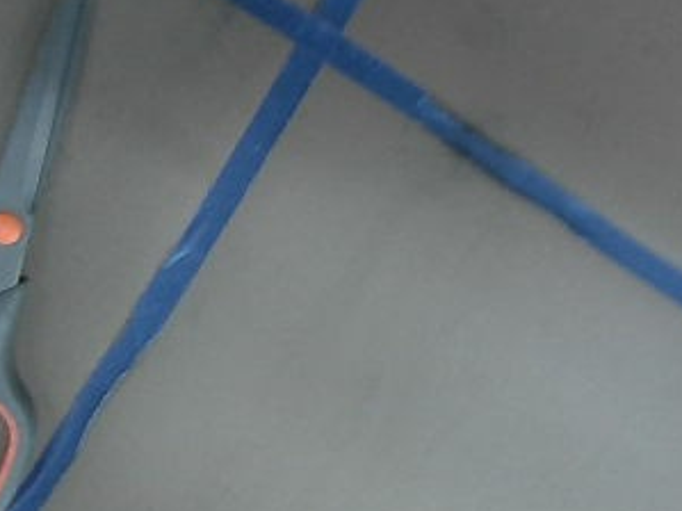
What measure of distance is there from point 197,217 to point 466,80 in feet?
0.308

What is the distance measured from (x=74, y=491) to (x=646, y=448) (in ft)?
0.633

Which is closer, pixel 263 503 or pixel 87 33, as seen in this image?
pixel 87 33

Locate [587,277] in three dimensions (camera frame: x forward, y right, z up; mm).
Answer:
(344, 81, -7)

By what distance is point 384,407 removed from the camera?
13.68 inches

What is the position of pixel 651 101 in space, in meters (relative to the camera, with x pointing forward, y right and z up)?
(0.337, 0.099, 0.049)

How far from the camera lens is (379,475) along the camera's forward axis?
35.1 cm

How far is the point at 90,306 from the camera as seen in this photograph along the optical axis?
34.1 cm

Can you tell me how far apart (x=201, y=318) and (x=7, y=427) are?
7.0 centimetres

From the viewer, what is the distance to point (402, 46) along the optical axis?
0.331 m

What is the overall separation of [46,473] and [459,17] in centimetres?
19.6

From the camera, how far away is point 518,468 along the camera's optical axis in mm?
352

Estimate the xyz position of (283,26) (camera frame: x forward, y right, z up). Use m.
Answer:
(0.328, -0.017, 0.069)

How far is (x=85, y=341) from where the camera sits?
342mm

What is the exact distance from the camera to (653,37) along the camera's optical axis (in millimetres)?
334

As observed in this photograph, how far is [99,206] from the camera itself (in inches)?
13.24

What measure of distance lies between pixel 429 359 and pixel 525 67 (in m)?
0.098

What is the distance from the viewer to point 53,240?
1.106 ft

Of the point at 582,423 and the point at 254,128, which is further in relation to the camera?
the point at 582,423

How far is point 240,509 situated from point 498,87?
0.162 metres
